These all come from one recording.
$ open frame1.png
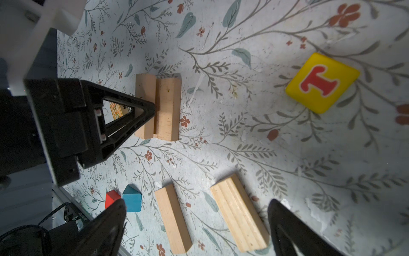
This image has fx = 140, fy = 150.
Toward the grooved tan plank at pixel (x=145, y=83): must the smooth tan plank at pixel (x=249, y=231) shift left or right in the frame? Left
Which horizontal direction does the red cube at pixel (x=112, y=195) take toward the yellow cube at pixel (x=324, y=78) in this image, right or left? Right
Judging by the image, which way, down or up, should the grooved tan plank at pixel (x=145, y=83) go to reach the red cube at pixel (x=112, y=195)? Down
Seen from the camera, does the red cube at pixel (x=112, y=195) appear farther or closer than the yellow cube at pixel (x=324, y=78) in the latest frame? Farther
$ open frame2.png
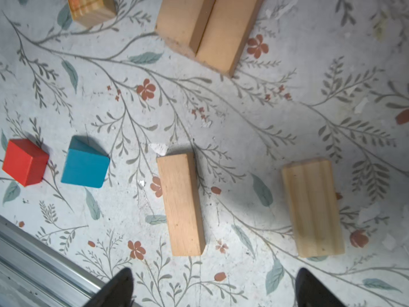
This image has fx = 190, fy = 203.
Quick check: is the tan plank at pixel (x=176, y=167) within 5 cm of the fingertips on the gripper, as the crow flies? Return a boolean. False
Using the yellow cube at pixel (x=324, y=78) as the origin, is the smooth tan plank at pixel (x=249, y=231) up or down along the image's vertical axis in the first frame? Down
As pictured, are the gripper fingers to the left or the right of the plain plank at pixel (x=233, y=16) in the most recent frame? Left
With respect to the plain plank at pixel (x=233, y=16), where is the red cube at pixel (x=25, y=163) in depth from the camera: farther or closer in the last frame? Farther
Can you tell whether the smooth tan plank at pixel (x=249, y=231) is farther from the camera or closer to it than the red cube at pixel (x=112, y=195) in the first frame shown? Closer
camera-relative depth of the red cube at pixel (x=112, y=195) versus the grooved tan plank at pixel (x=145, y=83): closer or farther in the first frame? Farther
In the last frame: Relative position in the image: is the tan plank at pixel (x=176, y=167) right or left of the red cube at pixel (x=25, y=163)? Right
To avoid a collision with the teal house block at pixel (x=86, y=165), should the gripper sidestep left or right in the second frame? Right
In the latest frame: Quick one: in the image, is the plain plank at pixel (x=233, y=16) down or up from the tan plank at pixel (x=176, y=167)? Up
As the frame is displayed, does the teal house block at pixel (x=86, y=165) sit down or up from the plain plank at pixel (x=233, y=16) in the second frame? Down
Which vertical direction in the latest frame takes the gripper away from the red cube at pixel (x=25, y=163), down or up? Down
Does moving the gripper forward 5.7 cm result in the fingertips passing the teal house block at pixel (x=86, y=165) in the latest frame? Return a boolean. False
